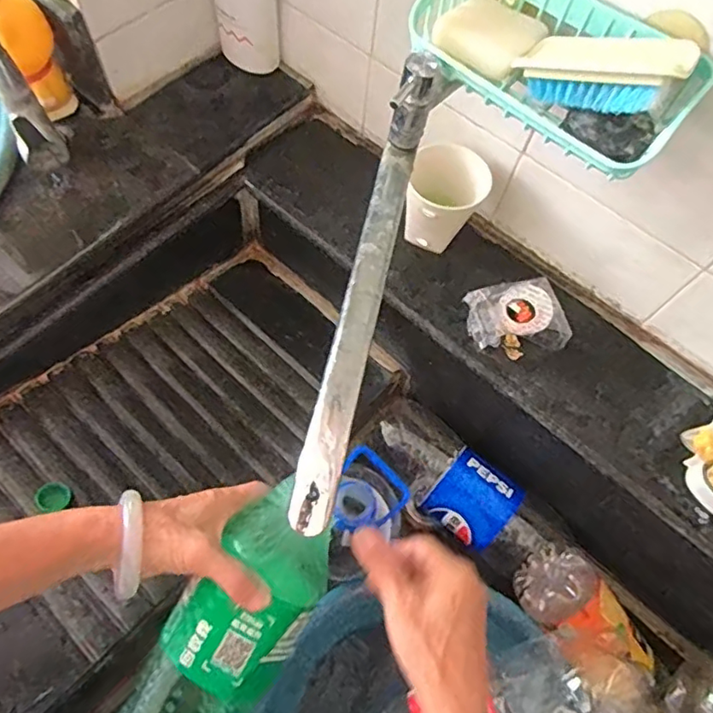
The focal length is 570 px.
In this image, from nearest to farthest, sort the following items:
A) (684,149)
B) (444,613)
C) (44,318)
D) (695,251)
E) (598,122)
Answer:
(444,613), (598,122), (684,149), (695,251), (44,318)

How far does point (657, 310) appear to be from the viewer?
1.965 feet

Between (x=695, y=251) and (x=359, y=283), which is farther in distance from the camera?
(x=695, y=251)

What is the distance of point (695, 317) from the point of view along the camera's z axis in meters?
0.575

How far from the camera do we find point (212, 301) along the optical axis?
765mm

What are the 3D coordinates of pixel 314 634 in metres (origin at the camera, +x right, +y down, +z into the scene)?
(-0.045, 0.295, 0.612)

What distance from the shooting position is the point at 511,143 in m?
0.573

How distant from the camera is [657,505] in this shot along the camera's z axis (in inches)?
22.16

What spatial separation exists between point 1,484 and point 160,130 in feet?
1.410

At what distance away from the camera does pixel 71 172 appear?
0.625 m

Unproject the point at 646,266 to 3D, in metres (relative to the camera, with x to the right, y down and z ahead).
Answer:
(0.288, -0.090, 0.573)

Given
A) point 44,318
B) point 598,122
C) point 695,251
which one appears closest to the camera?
point 598,122

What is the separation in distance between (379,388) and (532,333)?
0.215 metres

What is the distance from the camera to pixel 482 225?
66.4 cm

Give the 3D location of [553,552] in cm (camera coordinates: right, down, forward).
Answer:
(22.1, 21.9, 65.3)

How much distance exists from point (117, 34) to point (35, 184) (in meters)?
0.190

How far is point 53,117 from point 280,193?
0.276m

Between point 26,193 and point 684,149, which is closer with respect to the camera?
point 684,149

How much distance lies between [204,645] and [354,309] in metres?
0.245

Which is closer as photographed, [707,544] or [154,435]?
[707,544]

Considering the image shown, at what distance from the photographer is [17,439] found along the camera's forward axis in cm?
59.8

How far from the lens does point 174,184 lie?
63.5 cm

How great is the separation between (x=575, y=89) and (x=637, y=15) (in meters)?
0.086
